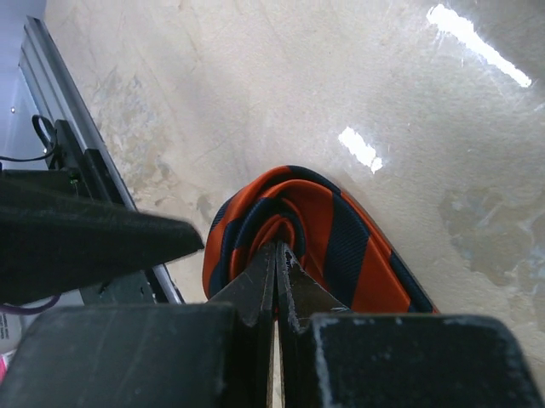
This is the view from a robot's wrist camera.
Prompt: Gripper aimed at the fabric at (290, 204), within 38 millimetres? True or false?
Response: True.

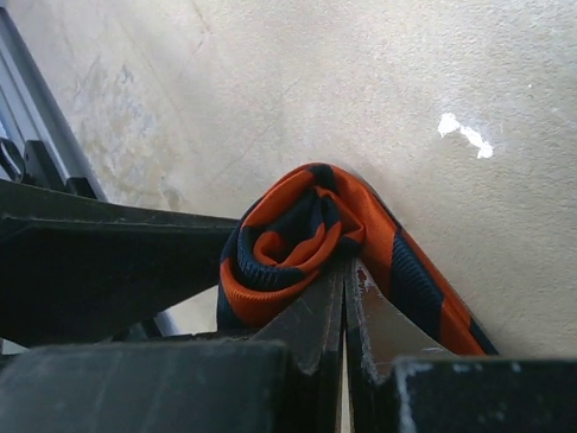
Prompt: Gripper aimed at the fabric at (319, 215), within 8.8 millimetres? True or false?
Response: False.

